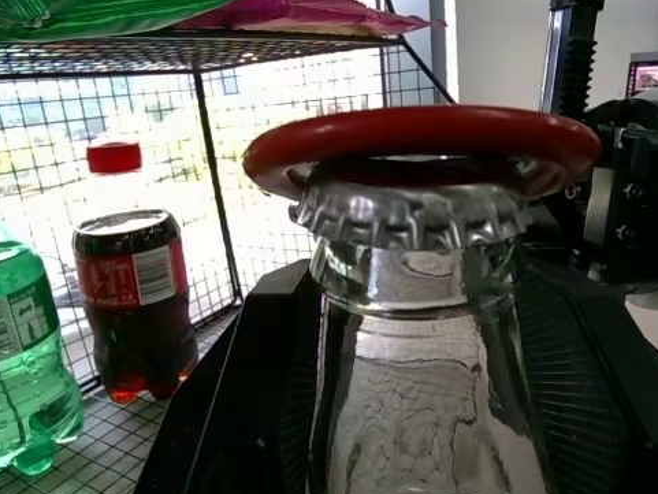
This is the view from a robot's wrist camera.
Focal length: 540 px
### Not the pixel distance, the real one: how far is the spot at (304, 148) from the spot at (281, 134)? Answer in a sentence.
My estimate is 3 mm.

### From the camera's point of view, is the spot at (281, 134) or the spot at (125, 218) farther away? Answer in a sentence.
I think the spot at (125, 218).

### Say whether the spot at (556, 159) is located less than 45 mm from the camera that shot this.
no

